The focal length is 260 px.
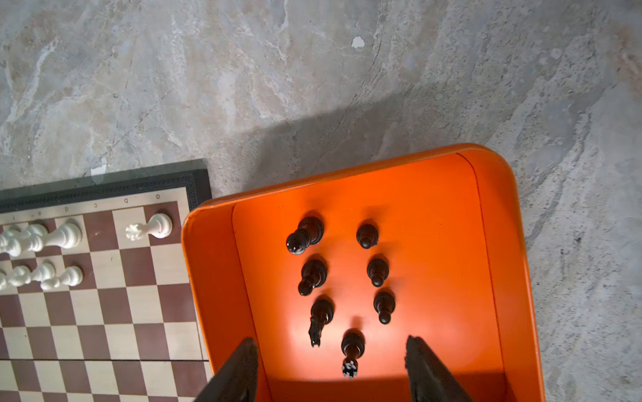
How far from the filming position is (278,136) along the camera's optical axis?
199 mm

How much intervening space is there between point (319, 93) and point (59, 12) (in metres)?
0.24

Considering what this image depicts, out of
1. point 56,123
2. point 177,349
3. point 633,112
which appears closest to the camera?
point 633,112

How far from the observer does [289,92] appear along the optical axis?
19.3 cm

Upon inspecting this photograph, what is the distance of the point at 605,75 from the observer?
14.9cm

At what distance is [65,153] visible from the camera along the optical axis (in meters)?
0.24

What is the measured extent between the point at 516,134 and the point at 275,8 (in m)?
0.18

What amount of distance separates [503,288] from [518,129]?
3.71 inches

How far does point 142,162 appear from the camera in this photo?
0.749ft

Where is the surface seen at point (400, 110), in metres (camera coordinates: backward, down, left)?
(-0.178, -0.058, -0.055)

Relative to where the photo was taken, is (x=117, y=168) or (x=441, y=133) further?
(x=117, y=168)

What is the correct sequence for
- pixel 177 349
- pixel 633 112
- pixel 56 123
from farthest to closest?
pixel 56 123 → pixel 177 349 → pixel 633 112

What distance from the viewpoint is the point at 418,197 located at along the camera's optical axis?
17.7 cm

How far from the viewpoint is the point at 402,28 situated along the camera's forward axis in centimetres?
17.2

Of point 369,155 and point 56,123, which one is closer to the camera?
point 369,155

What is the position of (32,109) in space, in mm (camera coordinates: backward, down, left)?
(-248, -77, 260)

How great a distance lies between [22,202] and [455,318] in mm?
375

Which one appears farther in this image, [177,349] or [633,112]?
[177,349]

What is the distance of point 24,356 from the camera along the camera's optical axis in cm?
26.2

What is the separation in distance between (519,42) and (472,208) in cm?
10.0

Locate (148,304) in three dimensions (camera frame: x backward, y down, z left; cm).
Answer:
(-22.4, 8.2, 14.4)

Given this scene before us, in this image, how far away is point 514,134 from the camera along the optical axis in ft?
0.54

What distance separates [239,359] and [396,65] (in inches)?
7.03
